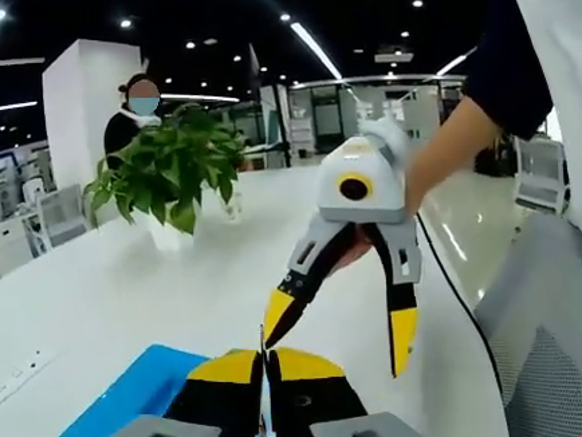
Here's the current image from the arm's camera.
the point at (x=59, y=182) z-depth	274 cm.
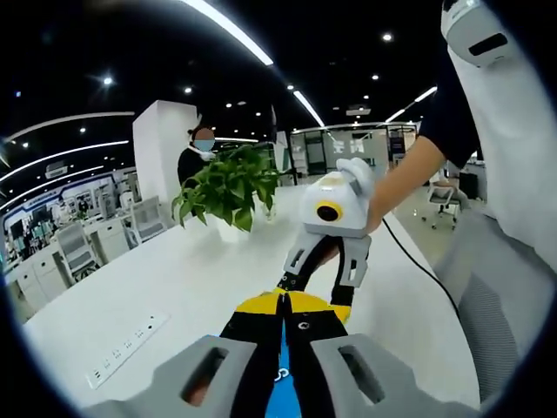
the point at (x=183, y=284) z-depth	42 cm.
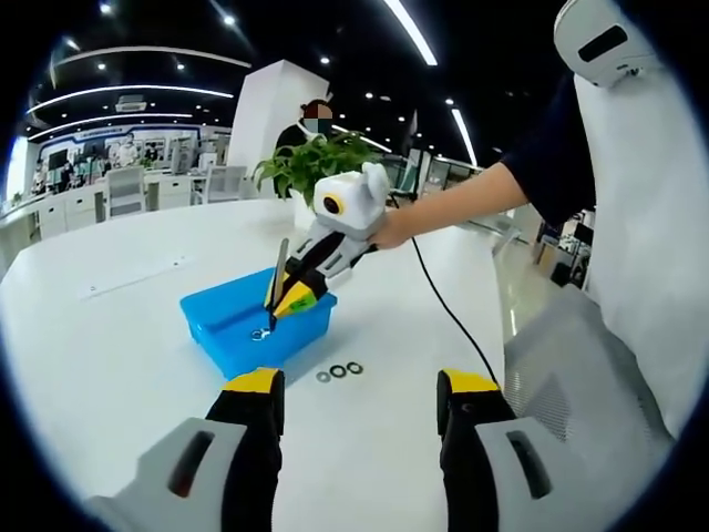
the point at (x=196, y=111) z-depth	366 cm.
